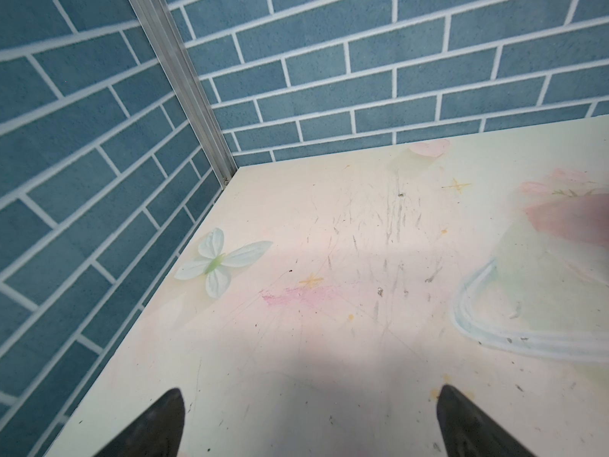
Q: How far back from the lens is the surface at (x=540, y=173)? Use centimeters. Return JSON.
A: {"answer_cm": 27.6}
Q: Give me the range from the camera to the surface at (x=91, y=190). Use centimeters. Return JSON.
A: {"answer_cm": 31.5}
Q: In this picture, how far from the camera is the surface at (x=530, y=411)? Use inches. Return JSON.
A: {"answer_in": 5.4}
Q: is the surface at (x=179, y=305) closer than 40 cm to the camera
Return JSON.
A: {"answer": true}
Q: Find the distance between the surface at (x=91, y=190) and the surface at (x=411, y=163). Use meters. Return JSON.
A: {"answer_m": 0.399}
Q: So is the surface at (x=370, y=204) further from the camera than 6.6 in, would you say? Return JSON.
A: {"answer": true}
